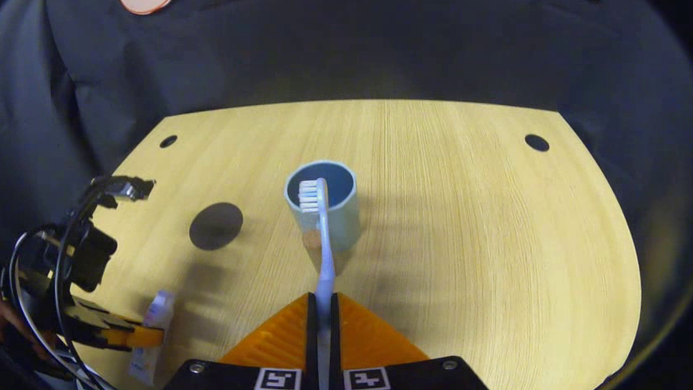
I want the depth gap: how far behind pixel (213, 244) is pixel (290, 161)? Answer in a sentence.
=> Along the viewing axis, pixel (290, 161) lies beyond pixel (213, 244) by 120 millimeters.
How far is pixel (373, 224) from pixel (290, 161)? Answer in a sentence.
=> Taking depth into account, pixel (373, 224) and pixel (290, 161) are 211 millimeters apart.
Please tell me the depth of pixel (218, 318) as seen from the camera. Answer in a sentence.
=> In camera coordinates, pixel (218, 318) has a depth of 266 millimeters.
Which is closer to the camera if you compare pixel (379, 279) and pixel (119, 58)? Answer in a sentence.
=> Between pixel (379, 279) and pixel (119, 58), the one that comes first in depth is pixel (379, 279).
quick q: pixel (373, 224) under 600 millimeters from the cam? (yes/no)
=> yes
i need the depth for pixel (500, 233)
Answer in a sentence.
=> The estimated depth of pixel (500, 233) from the camera is 308 millimeters.
